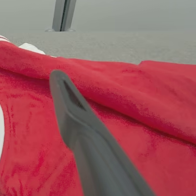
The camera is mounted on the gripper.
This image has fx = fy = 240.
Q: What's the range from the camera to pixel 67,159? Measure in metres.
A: ~0.209 metres.
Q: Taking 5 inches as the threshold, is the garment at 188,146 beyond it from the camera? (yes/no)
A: Yes.
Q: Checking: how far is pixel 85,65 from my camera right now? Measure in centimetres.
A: ~29.2 centimetres.
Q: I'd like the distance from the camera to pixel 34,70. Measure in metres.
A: ~0.262 metres.
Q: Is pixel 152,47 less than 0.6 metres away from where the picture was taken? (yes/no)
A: Yes.
